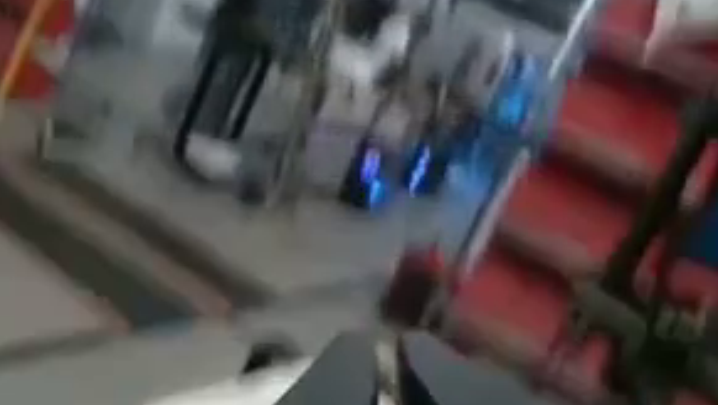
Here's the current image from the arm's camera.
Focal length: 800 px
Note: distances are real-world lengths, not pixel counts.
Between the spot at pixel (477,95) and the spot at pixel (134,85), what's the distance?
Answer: 178 cm
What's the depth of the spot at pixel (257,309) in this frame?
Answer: 339 cm
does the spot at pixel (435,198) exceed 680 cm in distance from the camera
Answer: No
